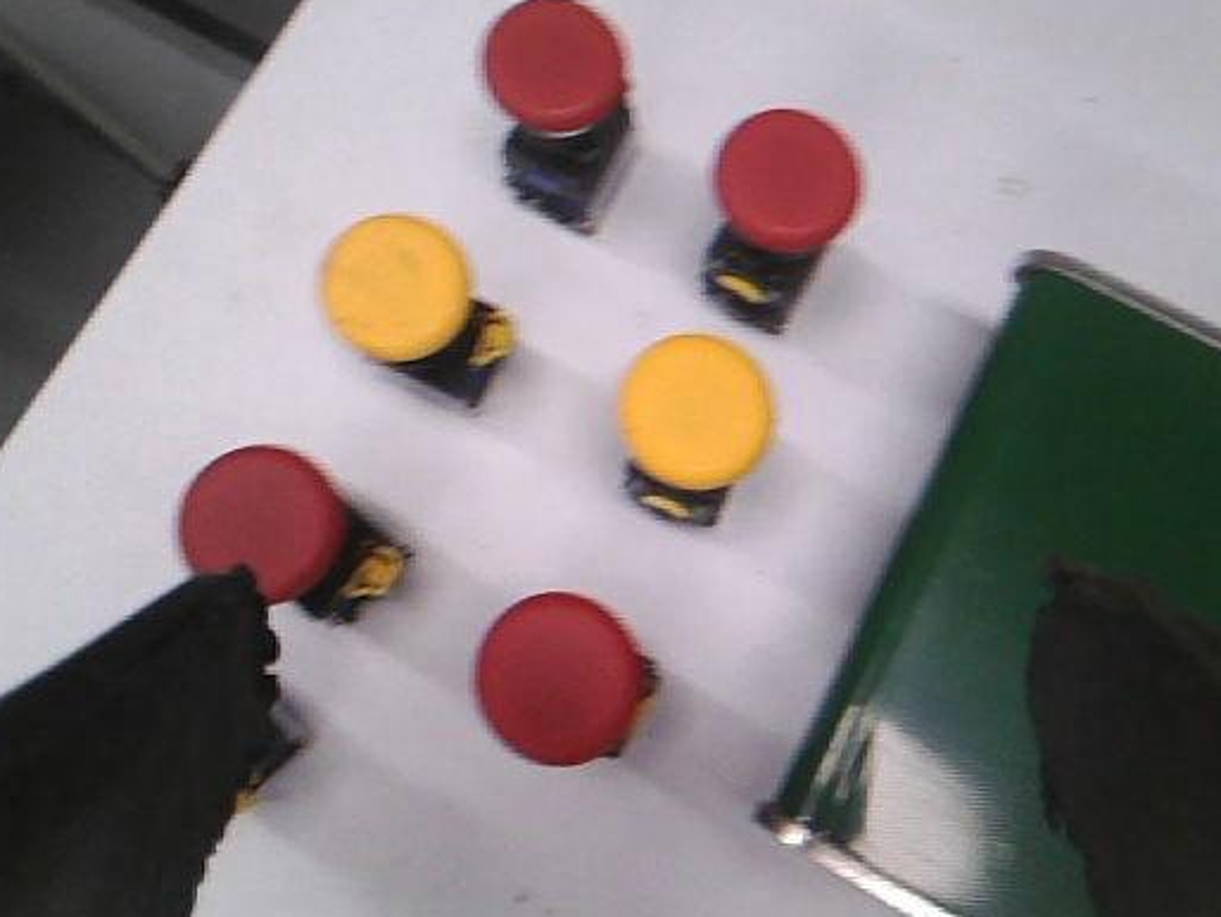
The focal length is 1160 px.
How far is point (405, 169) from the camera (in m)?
0.37
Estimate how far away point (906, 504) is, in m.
0.35
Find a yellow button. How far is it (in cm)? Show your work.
Pixel: (694, 409)
Opposite edges: (621, 413), (773, 413)
Apparent span = 773 - 621 = 152 px
Physical span ~ 3.6 cm
Distance = focal length * physical span / apparent span = 1160 * 3.6 / 152 = 27.5 cm
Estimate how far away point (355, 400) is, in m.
0.35
